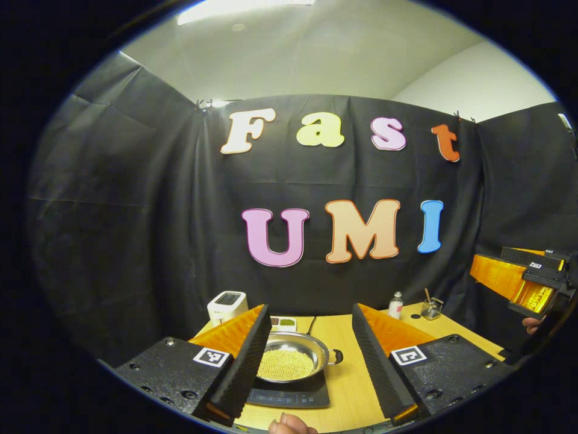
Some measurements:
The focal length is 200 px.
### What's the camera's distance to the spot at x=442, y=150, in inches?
28.6

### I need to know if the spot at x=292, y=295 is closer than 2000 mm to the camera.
yes

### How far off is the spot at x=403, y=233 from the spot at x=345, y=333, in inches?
22.2

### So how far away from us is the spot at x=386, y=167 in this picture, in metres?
0.771

